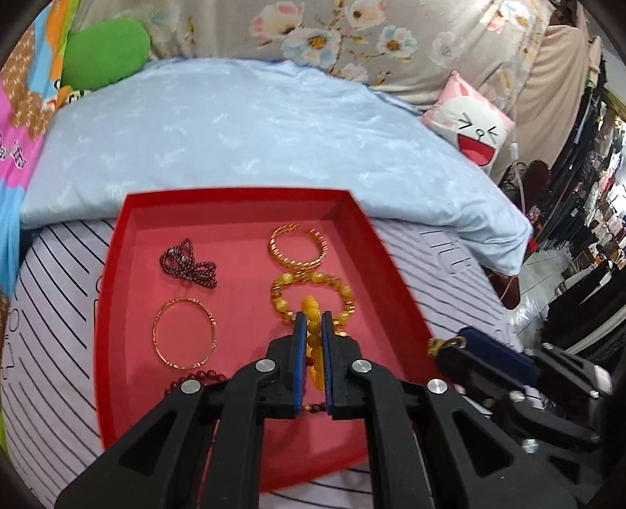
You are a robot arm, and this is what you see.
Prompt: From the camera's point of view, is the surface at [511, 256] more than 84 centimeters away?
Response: No.

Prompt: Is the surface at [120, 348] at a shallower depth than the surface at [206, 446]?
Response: No.

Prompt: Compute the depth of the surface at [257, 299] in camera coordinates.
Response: 20.7 centimeters.

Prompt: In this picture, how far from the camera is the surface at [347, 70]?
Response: 79.3 centimeters.

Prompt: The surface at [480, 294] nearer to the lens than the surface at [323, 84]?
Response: Yes.

